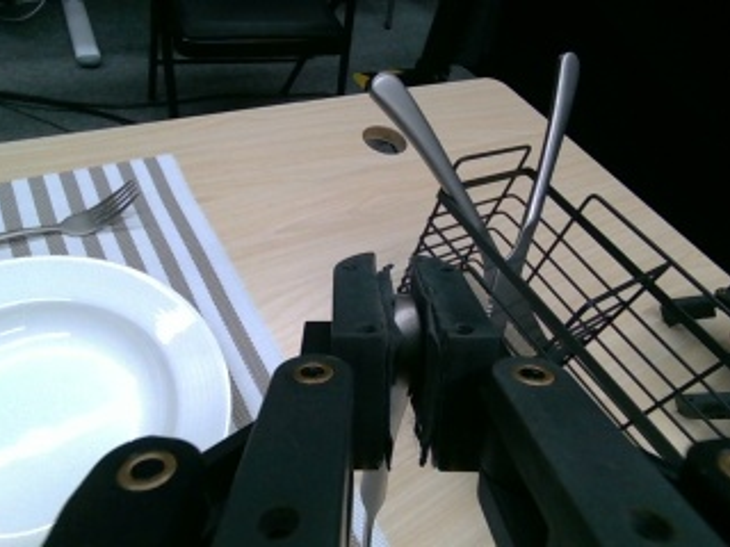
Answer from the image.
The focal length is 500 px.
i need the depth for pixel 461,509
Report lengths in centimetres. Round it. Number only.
30
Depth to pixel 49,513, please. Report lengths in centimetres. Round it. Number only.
25
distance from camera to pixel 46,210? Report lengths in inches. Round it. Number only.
15
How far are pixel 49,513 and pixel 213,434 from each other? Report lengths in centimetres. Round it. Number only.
9
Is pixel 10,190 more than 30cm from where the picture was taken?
yep
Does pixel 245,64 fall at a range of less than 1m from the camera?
nope
